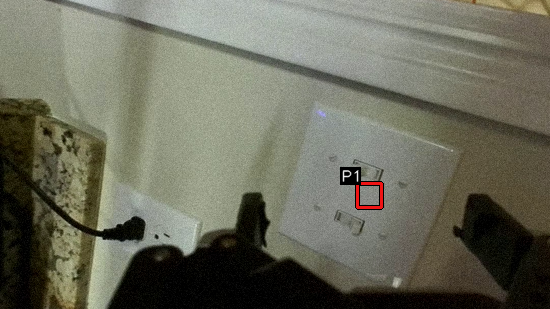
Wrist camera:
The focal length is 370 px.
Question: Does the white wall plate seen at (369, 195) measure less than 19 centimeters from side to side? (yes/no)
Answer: Yes.

